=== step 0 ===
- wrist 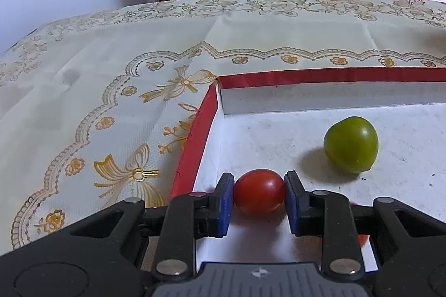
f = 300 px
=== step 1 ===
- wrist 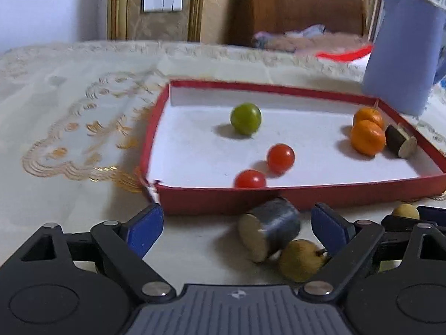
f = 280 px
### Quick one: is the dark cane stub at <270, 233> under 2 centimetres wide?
No.

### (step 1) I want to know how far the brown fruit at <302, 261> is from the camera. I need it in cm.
~15.3 centimetres.

